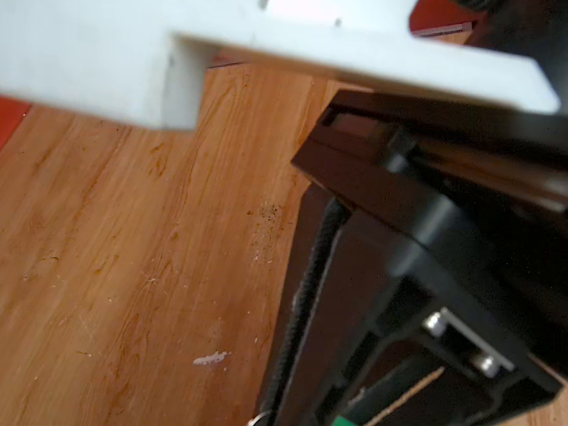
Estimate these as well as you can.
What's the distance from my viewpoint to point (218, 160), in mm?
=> 485 millimetres
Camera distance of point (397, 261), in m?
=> 0.078 metres
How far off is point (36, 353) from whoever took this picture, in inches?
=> 15.4 inches
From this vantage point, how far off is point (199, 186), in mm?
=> 468 millimetres
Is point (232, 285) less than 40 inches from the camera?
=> yes
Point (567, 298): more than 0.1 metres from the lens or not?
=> no
